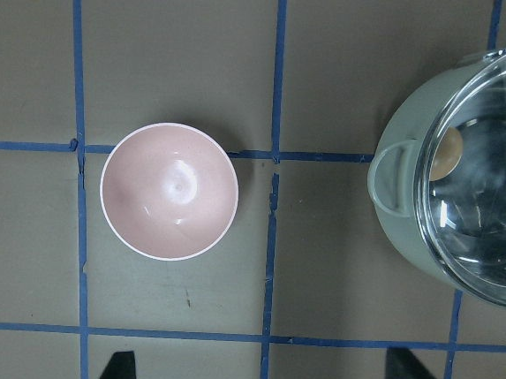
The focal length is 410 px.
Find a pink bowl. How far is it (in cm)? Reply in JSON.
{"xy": [169, 190], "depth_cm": 50.0}
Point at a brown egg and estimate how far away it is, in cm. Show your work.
Pixel: (448, 155)
Edge pixels: (435, 181), (459, 132)
Apparent size = sqrt((459 - 435)^2 + (181 - 132)^2) = 55 px
Real size ≈ 5.6 cm
Distance = focal length * real size / apparent size = 410 * 5.6 / 55 = 41.7 cm
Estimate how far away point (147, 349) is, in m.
0.539
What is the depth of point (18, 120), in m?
0.498
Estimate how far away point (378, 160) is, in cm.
40.8
